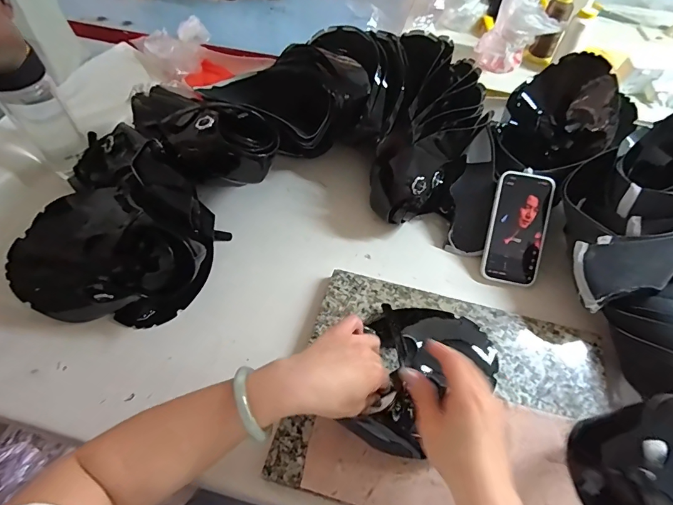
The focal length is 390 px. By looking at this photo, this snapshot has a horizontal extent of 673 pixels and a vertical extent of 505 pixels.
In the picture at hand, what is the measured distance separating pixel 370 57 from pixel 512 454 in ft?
1.983

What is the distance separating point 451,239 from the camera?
62.2 cm

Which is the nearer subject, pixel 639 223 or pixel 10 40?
pixel 639 223

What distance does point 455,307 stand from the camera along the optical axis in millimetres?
549

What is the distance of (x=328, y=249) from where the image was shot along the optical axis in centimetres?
64.0

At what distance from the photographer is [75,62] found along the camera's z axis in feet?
2.538

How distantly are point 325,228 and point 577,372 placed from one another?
419 millimetres

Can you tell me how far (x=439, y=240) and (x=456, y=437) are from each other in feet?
1.215

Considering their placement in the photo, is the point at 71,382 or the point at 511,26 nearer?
the point at 71,382

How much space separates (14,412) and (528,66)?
1047 millimetres

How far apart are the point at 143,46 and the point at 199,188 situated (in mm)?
460

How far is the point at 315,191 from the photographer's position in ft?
2.347

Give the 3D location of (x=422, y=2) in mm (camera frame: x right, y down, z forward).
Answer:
(214, -616, 962)

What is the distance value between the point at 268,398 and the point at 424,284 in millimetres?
332

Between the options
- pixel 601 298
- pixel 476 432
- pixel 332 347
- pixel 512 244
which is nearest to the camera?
pixel 476 432

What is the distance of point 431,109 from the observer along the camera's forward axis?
23.41 inches

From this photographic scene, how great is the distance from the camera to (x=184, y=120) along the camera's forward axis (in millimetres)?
564

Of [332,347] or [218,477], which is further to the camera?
[218,477]

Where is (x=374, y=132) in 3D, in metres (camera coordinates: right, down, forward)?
(0.063, -0.198, 0.649)

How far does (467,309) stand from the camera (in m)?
0.547

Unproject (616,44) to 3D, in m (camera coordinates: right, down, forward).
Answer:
(0.527, -0.390, 0.722)

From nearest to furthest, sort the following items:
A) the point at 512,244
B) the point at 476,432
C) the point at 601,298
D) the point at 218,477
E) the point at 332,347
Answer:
the point at 476,432
the point at 332,347
the point at 218,477
the point at 601,298
the point at 512,244

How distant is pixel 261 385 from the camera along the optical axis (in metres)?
0.353
